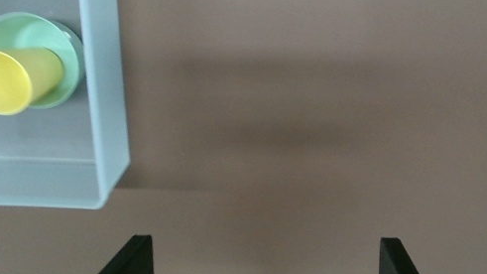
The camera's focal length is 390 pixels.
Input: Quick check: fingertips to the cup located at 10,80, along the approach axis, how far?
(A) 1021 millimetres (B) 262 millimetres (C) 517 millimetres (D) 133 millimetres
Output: B
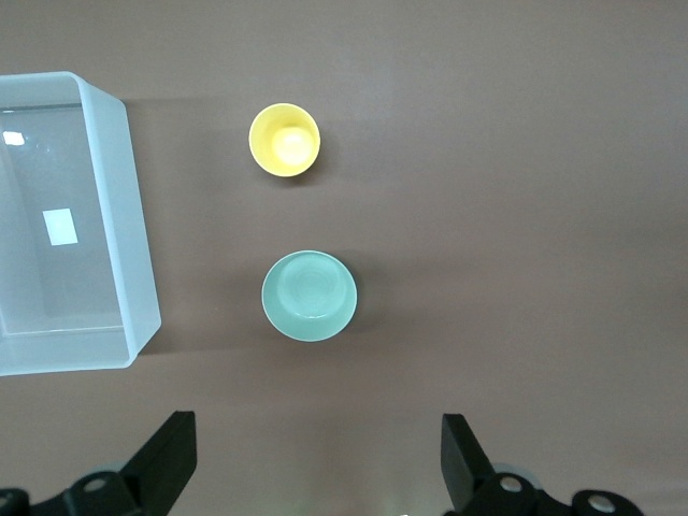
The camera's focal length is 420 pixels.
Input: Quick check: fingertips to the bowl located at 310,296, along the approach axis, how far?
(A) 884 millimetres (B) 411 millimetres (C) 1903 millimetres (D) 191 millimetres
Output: B
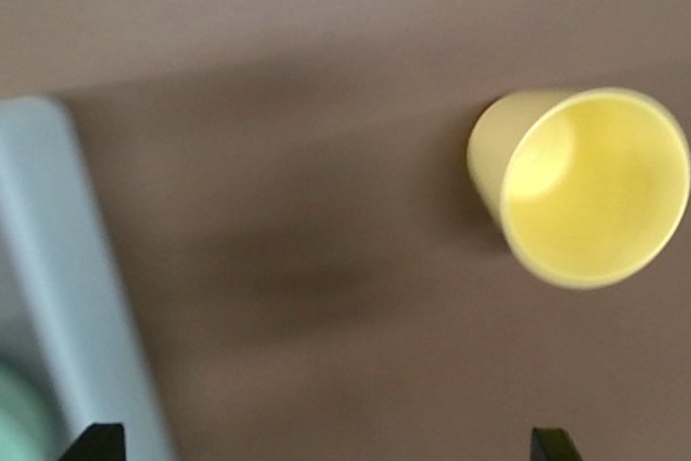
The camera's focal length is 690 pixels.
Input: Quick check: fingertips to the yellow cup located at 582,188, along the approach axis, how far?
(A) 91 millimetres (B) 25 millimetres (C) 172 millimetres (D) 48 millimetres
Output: C
